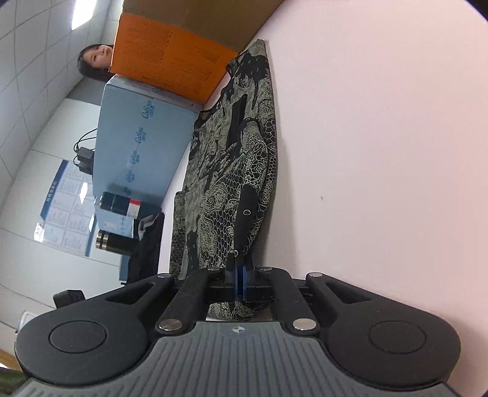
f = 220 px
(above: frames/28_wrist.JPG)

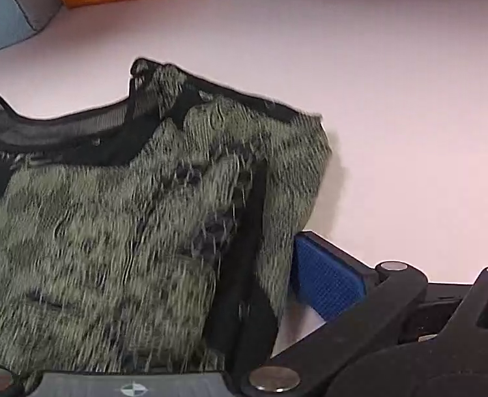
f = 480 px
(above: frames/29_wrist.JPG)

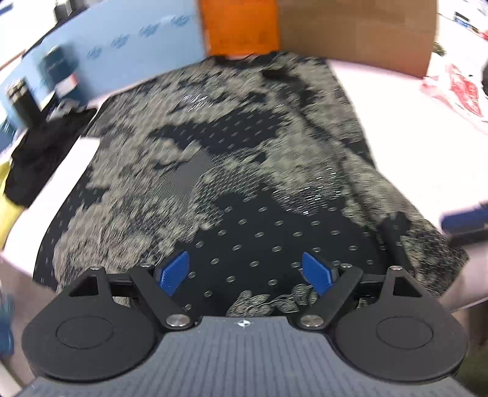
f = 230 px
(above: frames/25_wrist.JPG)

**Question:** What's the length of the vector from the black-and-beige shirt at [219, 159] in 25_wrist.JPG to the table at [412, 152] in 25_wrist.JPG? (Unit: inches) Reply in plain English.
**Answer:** As the crow flies, the black-and-beige shirt at [219, 159] in 25_wrist.JPG to the table at [412, 152] in 25_wrist.JPG is 10.4 inches.

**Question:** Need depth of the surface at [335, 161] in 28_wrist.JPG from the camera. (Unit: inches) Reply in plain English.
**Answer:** From where the picture was taken, the surface at [335, 161] in 28_wrist.JPG is about 4.8 inches away.

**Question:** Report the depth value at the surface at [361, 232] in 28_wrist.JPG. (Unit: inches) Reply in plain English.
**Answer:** The distance between the lens and the surface at [361, 232] in 28_wrist.JPG is 3.8 inches.

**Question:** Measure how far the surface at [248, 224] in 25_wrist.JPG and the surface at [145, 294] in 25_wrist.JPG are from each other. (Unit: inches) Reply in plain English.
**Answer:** The distance from the surface at [248, 224] in 25_wrist.JPG to the surface at [145, 294] in 25_wrist.JPG is 5.6 inches.

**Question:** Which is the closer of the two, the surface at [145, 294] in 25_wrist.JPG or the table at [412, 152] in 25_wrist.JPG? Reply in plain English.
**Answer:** Comparing the surface at [145, 294] in 25_wrist.JPG with the table at [412, 152] in 25_wrist.JPG, the nearer to the camera is the surface at [145, 294] in 25_wrist.JPG.

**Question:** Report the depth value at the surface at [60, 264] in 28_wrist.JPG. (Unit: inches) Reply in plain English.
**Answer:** From the lens, the surface at [60, 264] in 28_wrist.JPG is about 88.3 inches away.

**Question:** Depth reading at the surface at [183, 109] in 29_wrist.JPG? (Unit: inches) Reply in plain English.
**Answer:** The surface at [183, 109] in 29_wrist.JPG lies at roughly 8.7 inches from the camera.

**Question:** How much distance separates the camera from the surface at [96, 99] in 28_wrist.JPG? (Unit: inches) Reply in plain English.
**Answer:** Looking through the camera, the surface at [96, 99] in 28_wrist.JPG is about 126.4 inches away.

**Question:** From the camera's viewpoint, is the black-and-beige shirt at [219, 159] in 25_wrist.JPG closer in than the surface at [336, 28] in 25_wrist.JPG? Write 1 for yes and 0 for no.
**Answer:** 1

